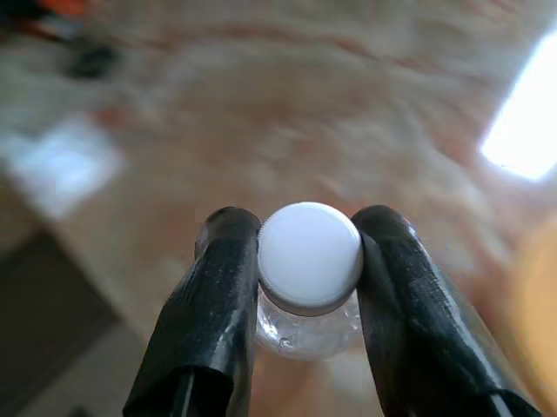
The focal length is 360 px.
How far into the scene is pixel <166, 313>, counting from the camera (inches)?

2.5

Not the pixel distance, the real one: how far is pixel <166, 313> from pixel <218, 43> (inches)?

14.0

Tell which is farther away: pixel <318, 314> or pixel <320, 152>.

pixel <320, 152>

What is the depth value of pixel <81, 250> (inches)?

10.4

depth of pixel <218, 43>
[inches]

14.2

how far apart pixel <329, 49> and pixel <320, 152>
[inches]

4.8

